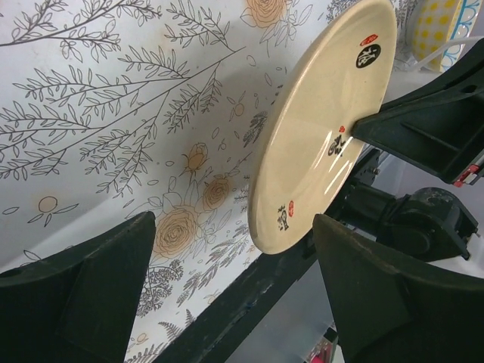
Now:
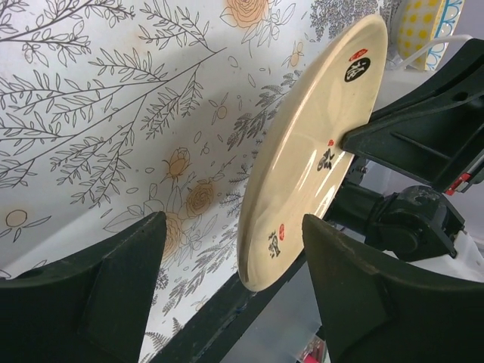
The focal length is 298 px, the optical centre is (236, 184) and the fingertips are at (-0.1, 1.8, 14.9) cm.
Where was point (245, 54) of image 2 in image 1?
[263, 53]
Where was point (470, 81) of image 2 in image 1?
[479, 75]
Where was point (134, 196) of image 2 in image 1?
[154, 188]
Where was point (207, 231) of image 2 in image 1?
[221, 225]
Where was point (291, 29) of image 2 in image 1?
[307, 29]
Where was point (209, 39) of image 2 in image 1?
[229, 38]
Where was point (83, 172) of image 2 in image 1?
[109, 163]
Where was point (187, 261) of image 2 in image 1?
[202, 254]
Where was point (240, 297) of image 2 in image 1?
[251, 293]
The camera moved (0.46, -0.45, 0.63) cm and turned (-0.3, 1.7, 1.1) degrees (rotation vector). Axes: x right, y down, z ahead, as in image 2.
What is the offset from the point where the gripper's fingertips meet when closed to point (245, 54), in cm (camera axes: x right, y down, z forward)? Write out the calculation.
Same point in image 1: (263, 53)
Lens distortion: small
Corrected for the turn = (263, 53) rotated by (0.3, -1.7, -1.1) degrees = (252, 51)
Shift in x = 252 - 245 = 7 px, too small to triangulate
Depth: about 20.1 cm
Right of the camera = (x - centre x) * depth / focal length = (245 - 236) * 20.1 / 298 = 0.6 cm
Down from the camera = (y - centre y) * depth / focal length = (54 - 184) * 20.1 / 298 = -8.8 cm
Offset = (right, down, depth) - fingertips = (0.6, -8.8, 20.1) - (-0.1, 1.8, 14.9) = (0.7, -10.6, 5.2) cm
Between the fingers? no
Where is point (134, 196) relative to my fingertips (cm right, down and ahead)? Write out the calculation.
Same point in image 1: (154, 188)
Lens distortion: small, but there's too little parallax to triangulate reliably
Depth: about 17.6 cm
Right of the camera = (x - centre x) * depth / focal length = (134 - 236) * 17.6 / 298 = -6.0 cm
Down from the camera = (y - centre y) * depth / focal length = (196 - 184) * 17.6 / 298 = 0.7 cm
Offset = (right, down, depth) - fingertips = (-6.0, 0.7, 17.6) - (-0.1, 1.8, 14.9) = (-5.9, -1.1, 2.7) cm
Between the fingers? no
